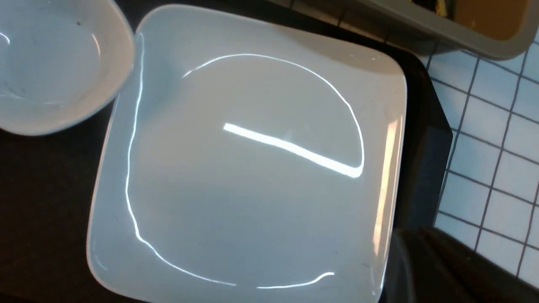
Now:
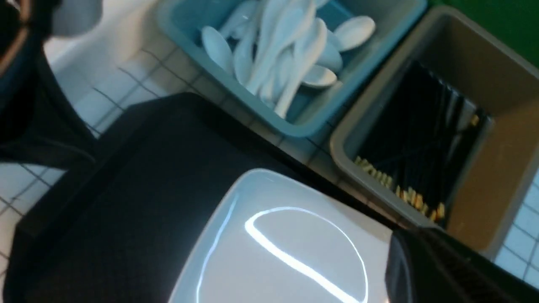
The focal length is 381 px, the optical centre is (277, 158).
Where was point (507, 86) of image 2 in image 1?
out of view
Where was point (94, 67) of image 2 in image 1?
out of view
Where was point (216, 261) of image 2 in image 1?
[145, 152]
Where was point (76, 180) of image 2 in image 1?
out of view
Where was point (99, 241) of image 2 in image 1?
out of view
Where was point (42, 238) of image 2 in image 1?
out of view
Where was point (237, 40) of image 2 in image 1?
out of view
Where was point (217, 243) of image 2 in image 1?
[140, 127]
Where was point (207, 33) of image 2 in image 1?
out of view
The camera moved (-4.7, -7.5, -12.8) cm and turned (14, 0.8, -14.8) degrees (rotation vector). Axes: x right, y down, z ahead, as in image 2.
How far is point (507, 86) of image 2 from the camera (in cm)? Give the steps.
Match in image 1: out of view, so can't triangulate
Depth ≈ 54.2 cm
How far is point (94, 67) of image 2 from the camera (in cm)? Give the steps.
Match in image 1: out of view, so can't triangulate
Depth ≈ 44.7 cm
